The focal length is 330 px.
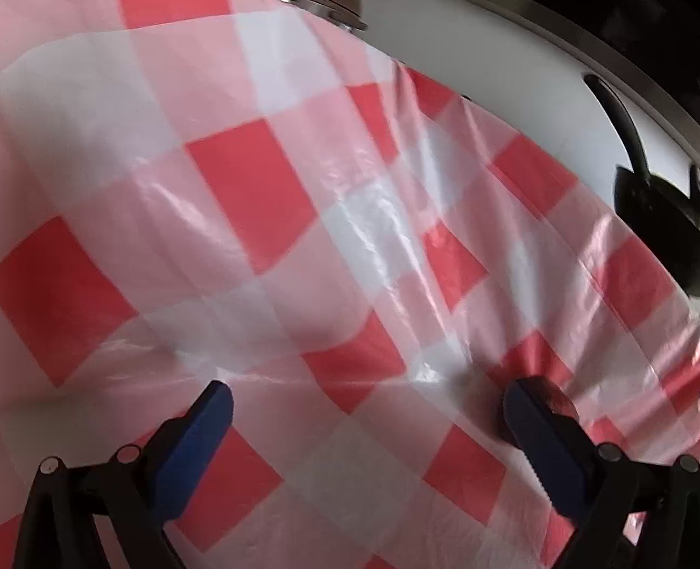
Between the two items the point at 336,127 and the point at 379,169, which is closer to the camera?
the point at 336,127

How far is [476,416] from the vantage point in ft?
0.706

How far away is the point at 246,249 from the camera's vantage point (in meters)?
0.122

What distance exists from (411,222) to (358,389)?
0.108 meters

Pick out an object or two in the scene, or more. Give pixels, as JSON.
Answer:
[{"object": "black pan", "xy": [673, 238]}]

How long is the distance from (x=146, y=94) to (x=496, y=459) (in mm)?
276

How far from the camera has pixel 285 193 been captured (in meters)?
0.138

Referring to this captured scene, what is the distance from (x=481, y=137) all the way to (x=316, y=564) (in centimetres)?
27.7

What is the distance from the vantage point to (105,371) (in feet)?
0.366

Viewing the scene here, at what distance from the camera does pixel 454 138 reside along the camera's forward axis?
0.734 feet

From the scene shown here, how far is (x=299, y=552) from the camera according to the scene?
4.17 inches

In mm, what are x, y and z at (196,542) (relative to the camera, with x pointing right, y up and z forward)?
(-63, -100, 90)

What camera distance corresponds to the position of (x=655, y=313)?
162mm

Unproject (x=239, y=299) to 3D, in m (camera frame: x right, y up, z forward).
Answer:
(-0.045, -0.006, 0.130)

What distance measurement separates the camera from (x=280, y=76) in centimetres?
13.3

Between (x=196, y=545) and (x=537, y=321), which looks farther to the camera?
(x=537, y=321)

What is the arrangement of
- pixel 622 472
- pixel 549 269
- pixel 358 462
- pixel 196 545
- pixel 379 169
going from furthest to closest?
pixel 549 269 → pixel 379 169 → pixel 358 462 → pixel 196 545 → pixel 622 472

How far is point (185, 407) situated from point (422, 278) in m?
0.153
